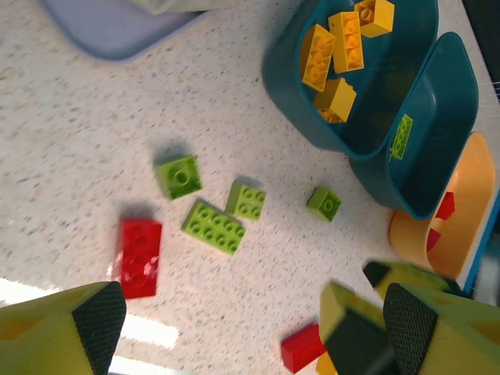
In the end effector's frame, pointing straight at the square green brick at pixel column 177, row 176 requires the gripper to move down.
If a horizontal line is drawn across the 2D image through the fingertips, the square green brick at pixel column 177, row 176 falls above it.
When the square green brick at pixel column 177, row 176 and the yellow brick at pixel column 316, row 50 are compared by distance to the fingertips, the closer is the square green brick.
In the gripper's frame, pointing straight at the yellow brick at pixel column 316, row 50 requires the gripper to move up.
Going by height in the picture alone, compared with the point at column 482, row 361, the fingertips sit higher.
